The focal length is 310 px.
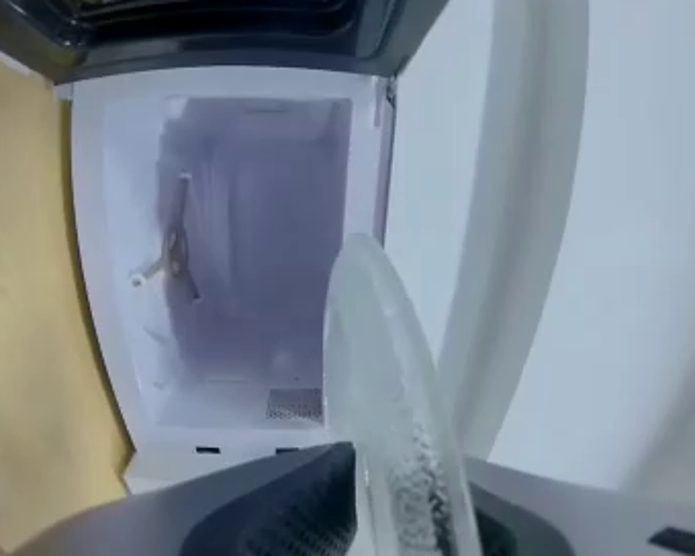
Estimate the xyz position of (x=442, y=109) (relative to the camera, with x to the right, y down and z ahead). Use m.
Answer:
(0.208, -0.378, 0.625)

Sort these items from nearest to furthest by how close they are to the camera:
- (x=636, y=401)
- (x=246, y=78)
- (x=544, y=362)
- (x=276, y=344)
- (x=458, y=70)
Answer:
(x=246, y=78) → (x=276, y=344) → (x=458, y=70) → (x=544, y=362) → (x=636, y=401)

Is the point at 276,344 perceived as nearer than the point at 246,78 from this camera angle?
No

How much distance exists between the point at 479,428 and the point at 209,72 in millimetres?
1012

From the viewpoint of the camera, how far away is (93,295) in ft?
0.663

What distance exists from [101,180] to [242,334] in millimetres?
287

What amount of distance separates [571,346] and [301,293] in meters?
0.725

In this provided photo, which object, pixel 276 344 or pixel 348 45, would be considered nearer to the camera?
pixel 348 45

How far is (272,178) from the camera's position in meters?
0.440

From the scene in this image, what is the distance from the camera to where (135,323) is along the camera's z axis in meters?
0.236

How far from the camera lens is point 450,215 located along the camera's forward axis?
0.705 meters

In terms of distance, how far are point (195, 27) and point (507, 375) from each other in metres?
0.882

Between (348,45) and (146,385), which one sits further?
(146,385)

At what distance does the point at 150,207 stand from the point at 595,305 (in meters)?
0.946

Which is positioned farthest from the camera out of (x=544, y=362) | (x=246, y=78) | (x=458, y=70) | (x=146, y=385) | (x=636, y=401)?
(x=636, y=401)

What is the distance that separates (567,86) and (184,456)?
93.8 centimetres

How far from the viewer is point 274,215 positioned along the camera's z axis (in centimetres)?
45.6

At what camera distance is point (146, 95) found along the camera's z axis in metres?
0.173

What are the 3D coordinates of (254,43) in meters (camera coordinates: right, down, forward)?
(-0.051, -0.127, 0.143)

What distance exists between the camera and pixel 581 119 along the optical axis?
51.7 centimetres

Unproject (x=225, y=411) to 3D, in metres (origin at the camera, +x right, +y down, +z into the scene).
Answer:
(-0.121, 0.132, 0.279)

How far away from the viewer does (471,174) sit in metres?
0.681

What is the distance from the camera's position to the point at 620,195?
585 mm
